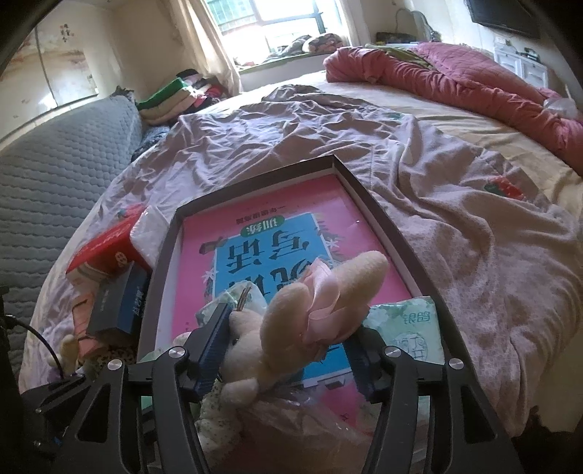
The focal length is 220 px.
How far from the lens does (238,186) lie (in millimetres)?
280

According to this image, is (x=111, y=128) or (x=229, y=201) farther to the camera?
(x=111, y=128)

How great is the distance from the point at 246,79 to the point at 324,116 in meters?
2.569

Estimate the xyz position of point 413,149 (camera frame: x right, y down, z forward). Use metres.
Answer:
(0.179, -0.143, 0.262)

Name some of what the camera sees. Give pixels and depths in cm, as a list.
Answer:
- pink ribbon bow [323, 295]: 8.7 cm
- shallow dark-rimmed box tray [383, 215]: 17.8 cm
- pink book [276, 218]: 25.2 cm

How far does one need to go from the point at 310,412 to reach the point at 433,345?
77 millimetres

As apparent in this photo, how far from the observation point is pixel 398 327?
0.372ft

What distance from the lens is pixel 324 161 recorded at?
270 mm

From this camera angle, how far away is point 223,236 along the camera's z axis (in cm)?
25.6

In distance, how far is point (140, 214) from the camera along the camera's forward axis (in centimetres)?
21.7

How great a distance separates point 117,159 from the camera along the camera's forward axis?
3.134 feet

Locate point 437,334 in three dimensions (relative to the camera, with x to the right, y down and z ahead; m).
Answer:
(0.088, 0.049, 0.103)

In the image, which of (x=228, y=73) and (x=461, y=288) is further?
(x=228, y=73)

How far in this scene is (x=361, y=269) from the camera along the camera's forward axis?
87mm

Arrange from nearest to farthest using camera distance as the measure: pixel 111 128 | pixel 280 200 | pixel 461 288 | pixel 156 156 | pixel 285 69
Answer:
1. pixel 461 288
2. pixel 280 200
3. pixel 156 156
4. pixel 111 128
5. pixel 285 69

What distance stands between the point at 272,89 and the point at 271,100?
612 millimetres

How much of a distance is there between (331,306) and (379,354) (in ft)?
0.090

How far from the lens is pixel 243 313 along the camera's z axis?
11.2 cm
